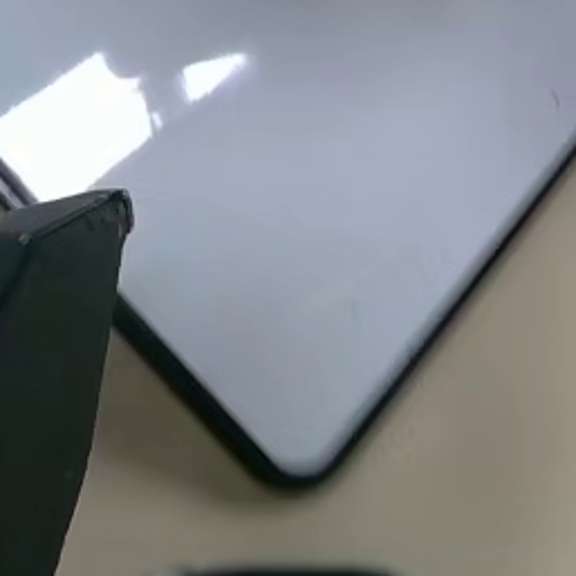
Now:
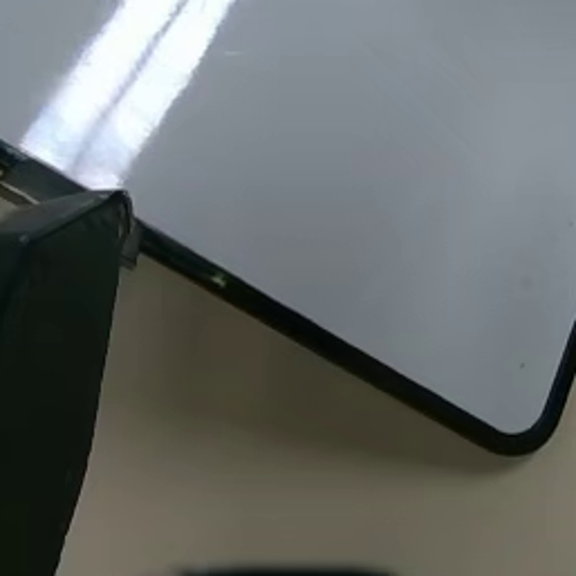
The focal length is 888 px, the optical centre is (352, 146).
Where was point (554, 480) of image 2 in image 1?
[325, 544]
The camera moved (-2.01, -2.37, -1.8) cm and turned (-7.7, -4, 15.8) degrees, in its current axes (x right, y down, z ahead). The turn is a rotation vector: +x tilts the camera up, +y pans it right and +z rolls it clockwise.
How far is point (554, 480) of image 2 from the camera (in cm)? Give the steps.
In image 1: (325, 544)
Lens distortion: small
With the camera's turn undone = (325, 544) rotated by (7.7, 4, -15.8) degrees = (475, 395)
Shift in y = 395 - 480 = -85 px
Pixels from centre = 395 - 146 = 249 px
Depth = (focal length * move down - pixels from centre * move ahead) / shift = (888 * (-2.37) - 249 * (-1.8)) / (-85) = (-2104.56 - (-448.2)) / (-85) = -1656.36 / (-85) = 19.5 cm
